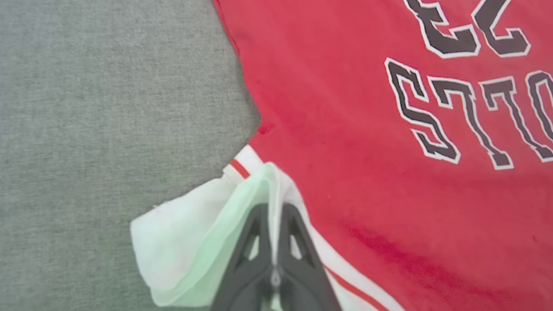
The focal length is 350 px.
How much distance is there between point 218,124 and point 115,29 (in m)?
0.084

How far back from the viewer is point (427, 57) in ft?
0.700

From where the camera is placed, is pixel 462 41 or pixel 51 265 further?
pixel 462 41

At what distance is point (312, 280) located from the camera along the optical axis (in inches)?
2.80

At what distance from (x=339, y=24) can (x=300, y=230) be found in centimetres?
16.7

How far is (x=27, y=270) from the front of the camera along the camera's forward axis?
143mm

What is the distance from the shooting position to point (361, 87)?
0.196 m

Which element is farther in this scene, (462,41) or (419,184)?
(462,41)

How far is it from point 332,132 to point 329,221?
4.6cm

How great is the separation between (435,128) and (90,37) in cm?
19.8

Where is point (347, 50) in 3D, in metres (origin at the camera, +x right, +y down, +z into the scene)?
(0.042, -0.063, 0.207)

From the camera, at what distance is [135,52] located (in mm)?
190

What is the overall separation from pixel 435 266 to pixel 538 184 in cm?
8.5

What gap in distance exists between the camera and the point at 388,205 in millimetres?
167

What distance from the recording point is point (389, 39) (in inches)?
8.42

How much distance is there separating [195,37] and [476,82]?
172 millimetres

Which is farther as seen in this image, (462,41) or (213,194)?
(462,41)

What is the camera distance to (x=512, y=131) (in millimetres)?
201

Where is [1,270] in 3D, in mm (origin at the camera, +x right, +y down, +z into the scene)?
(-115, 48, 142)

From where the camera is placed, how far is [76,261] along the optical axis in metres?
0.147

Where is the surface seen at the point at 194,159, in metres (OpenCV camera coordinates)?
(-0.040, 0.002, 0.170)
